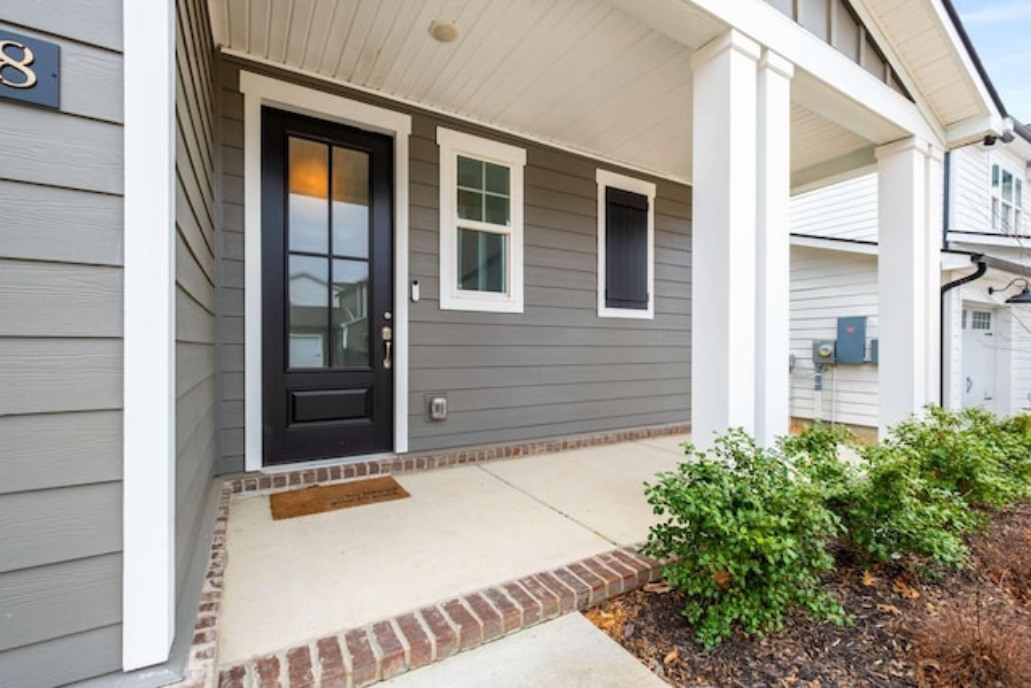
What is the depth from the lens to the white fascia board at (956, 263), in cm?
496.9
